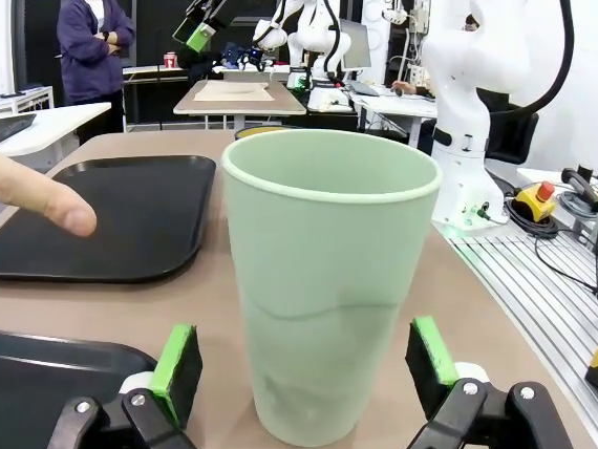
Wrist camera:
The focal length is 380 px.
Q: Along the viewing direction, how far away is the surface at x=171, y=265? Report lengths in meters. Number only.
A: 0.345
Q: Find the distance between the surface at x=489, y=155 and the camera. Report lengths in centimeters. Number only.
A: 228.6
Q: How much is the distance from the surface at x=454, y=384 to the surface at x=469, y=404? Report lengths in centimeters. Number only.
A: 1.0
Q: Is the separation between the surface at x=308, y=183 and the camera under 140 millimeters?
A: No.
